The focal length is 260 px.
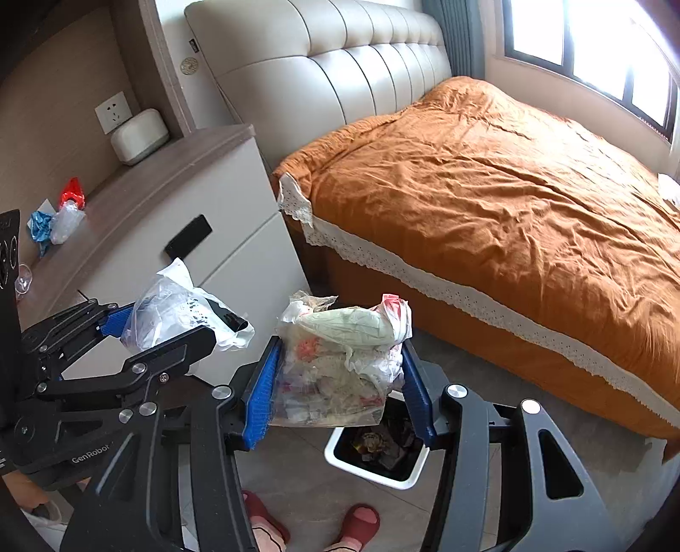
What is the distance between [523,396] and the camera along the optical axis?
67.7cm

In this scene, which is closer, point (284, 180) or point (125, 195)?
point (125, 195)

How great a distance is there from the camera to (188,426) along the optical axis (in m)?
0.062

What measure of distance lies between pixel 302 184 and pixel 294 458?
82.8 cm

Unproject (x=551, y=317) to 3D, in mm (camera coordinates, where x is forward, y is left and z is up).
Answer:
(397, -429, -78)

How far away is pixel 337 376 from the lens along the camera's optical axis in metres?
0.088

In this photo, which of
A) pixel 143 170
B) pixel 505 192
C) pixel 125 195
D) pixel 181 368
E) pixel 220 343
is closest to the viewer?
pixel 181 368

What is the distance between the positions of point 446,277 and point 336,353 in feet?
1.613

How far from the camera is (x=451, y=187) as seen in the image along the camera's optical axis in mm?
583

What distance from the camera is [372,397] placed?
8.5cm

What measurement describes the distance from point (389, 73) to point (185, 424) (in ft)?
3.840

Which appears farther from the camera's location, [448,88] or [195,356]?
[448,88]

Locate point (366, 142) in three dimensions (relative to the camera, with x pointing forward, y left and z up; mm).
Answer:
(750, -88, 436)

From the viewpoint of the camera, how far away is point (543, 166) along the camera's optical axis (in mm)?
619

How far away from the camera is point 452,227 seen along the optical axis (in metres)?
0.510

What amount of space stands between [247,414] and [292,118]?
70.4cm

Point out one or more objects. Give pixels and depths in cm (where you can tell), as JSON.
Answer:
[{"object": "trash bin", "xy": [336, 452], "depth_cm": 48.2}, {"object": "white nightstand", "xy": [238, 255], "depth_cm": 40.7}, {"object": "stuffed clear bag", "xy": [340, 374]}]

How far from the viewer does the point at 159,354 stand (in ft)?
0.320
